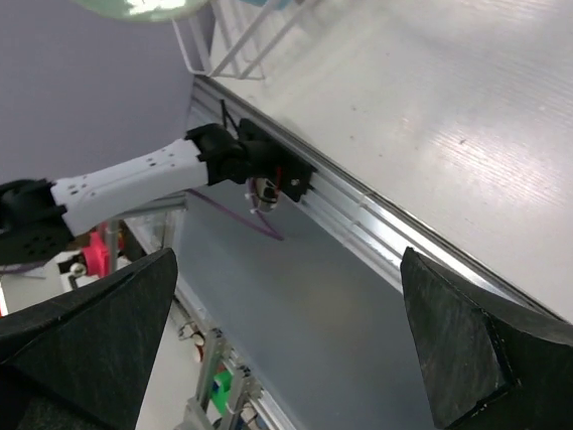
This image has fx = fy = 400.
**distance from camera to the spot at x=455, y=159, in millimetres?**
~445 mm.

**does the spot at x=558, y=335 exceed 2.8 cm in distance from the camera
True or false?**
True.

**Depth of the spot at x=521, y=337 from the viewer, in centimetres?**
~6.9 cm.

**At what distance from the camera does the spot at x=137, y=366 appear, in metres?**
~0.118 m.

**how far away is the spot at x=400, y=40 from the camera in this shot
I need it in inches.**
~18.7 in.

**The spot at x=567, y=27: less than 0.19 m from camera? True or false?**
False.

